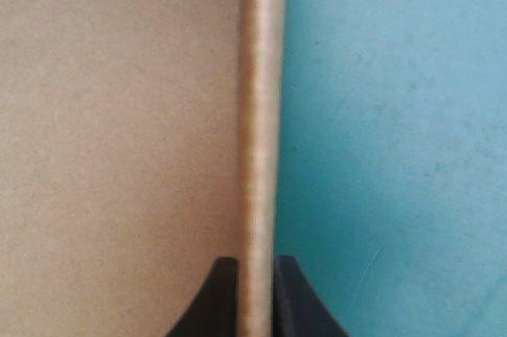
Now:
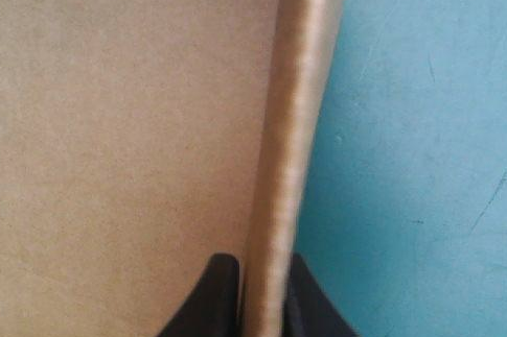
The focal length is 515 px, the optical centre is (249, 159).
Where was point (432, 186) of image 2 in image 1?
out of view
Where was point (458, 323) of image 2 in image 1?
out of view
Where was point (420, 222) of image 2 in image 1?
out of view
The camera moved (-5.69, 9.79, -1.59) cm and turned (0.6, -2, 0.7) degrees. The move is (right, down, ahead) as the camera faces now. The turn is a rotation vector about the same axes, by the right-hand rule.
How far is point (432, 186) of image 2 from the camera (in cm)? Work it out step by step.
Same point in image 1: out of view, so can't triangulate
Depth by eye ≈ 21.0 cm
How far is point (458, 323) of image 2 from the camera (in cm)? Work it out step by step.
Same point in image 1: out of view, so can't triangulate
Depth by eye ≈ 21.1 cm
